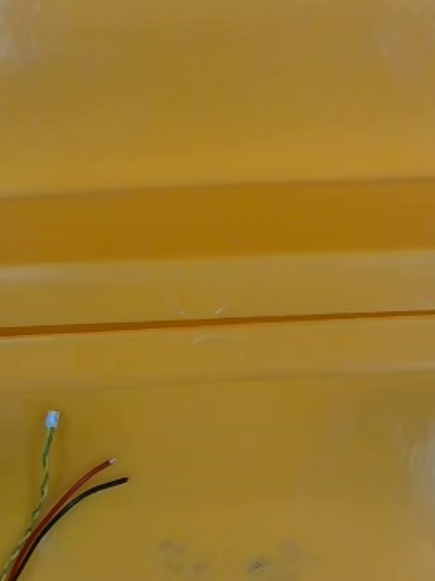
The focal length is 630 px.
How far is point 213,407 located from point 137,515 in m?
0.056

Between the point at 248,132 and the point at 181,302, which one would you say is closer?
the point at 181,302

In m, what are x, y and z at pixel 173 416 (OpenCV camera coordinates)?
(-0.016, 0.046, 0.224)

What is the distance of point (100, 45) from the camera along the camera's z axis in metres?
0.184

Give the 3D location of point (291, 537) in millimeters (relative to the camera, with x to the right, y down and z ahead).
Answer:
(29, 97, 242)

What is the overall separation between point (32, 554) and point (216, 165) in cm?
16.9

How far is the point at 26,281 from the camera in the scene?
14.1 centimetres

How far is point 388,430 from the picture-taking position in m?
0.227

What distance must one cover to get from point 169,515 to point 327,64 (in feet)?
0.555

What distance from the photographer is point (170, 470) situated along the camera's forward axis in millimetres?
231

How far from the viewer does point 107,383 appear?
0.148 m

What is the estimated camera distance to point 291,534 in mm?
241

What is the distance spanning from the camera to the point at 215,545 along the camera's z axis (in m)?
0.243

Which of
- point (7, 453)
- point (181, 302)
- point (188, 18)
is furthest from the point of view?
point (7, 453)

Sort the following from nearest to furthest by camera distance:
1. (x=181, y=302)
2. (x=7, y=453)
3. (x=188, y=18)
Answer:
(x=181, y=302) < (x=188, y=18) < (x=7, y=453)

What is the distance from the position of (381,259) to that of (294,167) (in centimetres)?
6.6

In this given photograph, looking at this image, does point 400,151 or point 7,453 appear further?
point 7,453

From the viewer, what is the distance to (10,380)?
148 mm

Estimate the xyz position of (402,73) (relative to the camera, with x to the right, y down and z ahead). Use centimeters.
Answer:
(5.4, -6.3, 18.8)

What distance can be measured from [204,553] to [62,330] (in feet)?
0.464

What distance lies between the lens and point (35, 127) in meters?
0.191

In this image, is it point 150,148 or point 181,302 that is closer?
point 181,302

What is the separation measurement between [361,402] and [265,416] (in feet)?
0.113
